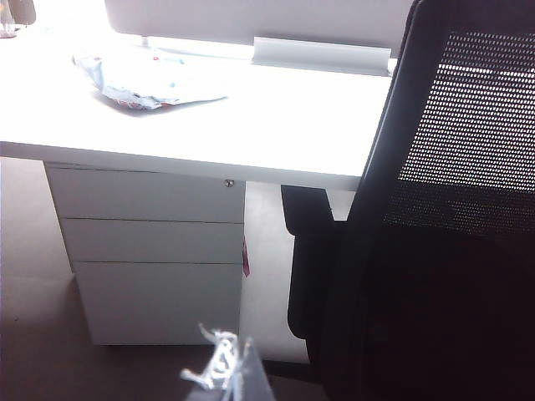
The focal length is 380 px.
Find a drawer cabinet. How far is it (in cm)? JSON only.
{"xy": [150, 251], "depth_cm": 87.6}
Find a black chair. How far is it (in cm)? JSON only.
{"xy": [444, 251], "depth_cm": 49.5}
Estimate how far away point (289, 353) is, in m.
1.05
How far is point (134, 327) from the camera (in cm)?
100.9
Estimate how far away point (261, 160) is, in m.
0.52
